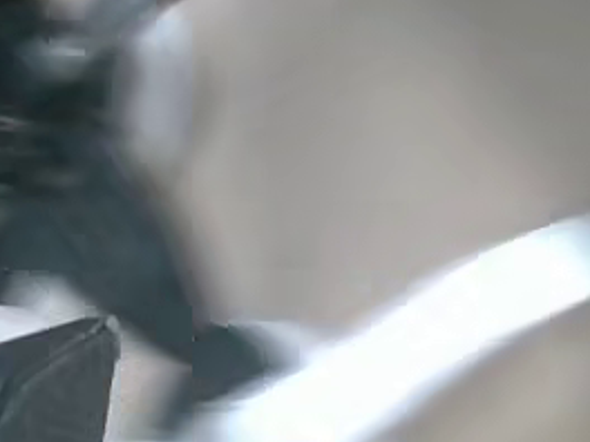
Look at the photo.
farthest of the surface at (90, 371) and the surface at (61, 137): The surface at (61, 137).
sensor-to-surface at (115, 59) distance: 21.0 cm.
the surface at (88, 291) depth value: 20.8 cm.
